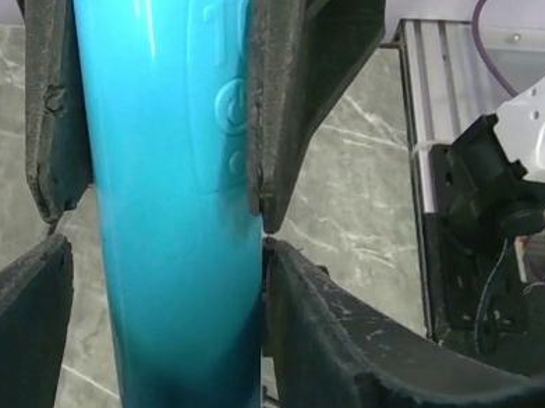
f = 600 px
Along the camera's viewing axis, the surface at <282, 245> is 13.9 centimeters out.
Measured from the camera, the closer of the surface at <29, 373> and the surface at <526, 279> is the surface at <29, 373>.
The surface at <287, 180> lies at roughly 10.3 centimeters from the camera.
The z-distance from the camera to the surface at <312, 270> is 12.3 centimeters.
